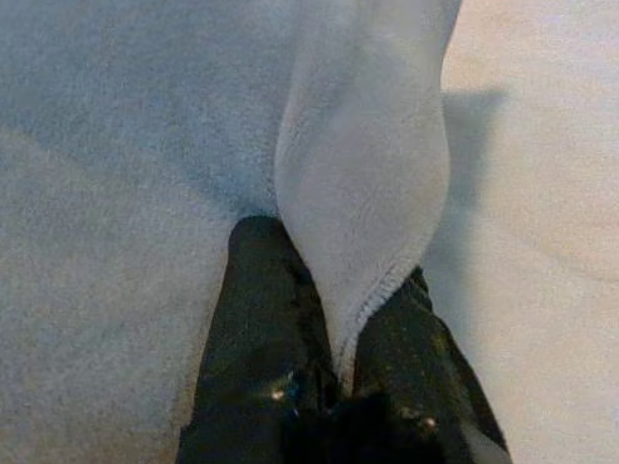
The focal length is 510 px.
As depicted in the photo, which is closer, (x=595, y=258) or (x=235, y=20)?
(x=235, y=20)

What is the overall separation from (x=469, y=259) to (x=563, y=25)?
22.6cm

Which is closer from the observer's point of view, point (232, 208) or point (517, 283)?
point (232, 208)

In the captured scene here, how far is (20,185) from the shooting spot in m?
0.09

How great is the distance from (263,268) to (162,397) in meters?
0.02

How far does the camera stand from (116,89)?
0.313 ft

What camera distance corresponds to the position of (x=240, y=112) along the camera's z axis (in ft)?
0.31

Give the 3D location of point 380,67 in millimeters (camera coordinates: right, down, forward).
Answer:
(13, -30, 93)

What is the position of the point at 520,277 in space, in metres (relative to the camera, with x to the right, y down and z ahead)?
(0.098, 0.021, 0.246)

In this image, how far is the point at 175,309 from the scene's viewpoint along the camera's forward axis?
8.4 centimetres

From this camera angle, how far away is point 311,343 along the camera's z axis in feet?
0.20

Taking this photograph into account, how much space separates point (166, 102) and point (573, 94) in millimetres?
301

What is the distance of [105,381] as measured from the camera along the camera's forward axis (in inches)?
2.96

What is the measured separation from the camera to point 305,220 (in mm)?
80

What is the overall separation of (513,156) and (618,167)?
0.168 feet

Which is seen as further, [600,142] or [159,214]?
[600,142]

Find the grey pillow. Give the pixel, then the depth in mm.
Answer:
(361,194), 77 mm

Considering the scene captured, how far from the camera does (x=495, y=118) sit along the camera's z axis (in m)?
0.33
